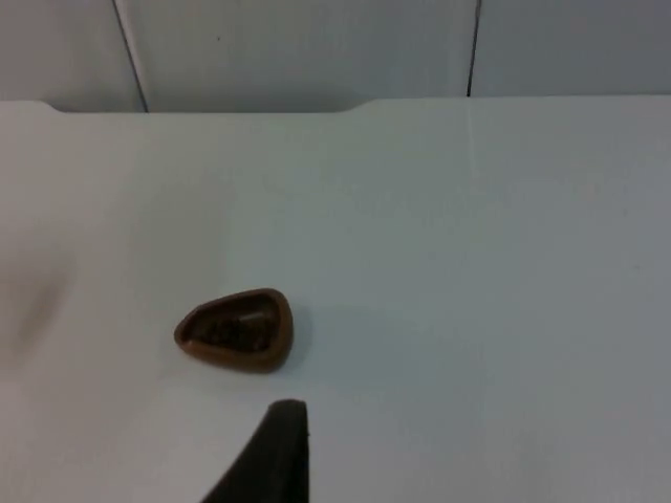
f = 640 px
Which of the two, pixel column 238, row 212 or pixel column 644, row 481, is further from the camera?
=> Pixel column 238, row 212
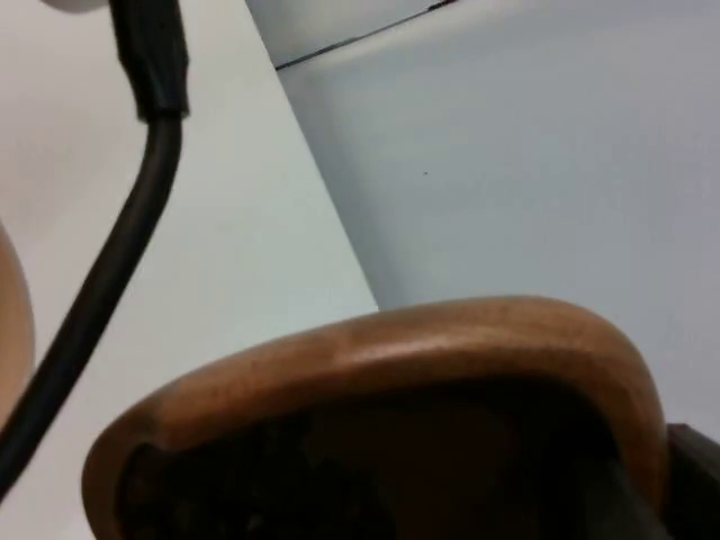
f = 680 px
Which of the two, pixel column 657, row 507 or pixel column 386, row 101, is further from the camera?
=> Pixel column 386, row 101
